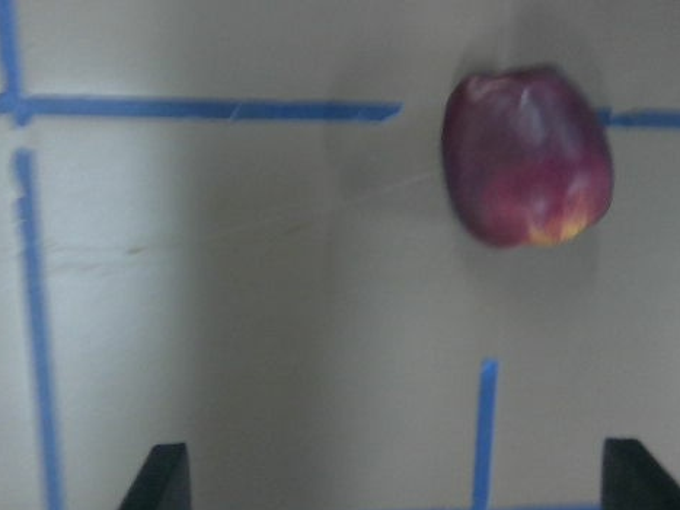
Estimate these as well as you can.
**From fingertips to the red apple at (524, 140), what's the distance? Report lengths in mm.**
About 172 millimetres.

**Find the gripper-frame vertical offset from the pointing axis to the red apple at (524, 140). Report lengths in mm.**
Up: 73 millimetres.

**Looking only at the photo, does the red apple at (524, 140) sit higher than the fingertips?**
Yes.

